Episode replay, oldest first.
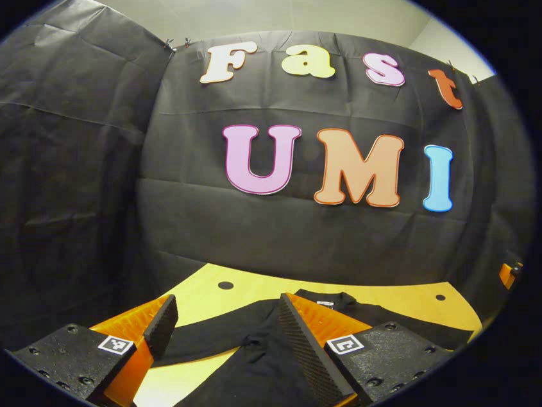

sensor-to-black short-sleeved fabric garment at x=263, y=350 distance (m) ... 0.303
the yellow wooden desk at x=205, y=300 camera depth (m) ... 0.485
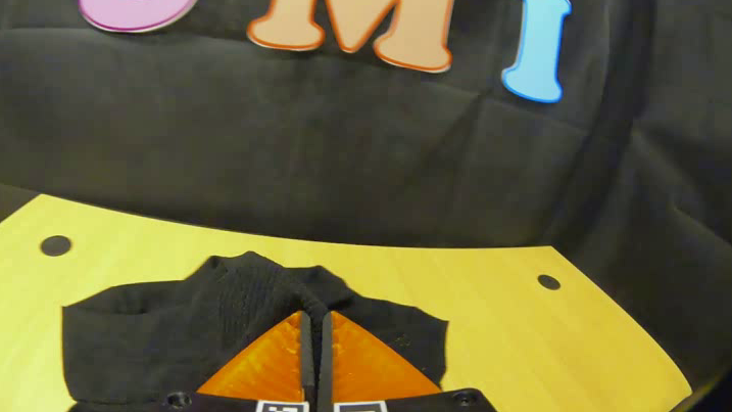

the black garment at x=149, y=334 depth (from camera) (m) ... 0.243
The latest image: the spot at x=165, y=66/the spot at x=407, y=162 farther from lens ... spot at x=407, y=162
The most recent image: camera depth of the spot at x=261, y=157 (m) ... 0.468
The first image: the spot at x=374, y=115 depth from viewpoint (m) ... 0.642
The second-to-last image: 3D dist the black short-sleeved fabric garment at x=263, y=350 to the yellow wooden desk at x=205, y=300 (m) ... 0.252
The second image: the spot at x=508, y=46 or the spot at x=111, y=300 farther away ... spot at x=508, y=46
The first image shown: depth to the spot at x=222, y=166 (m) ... 0.760
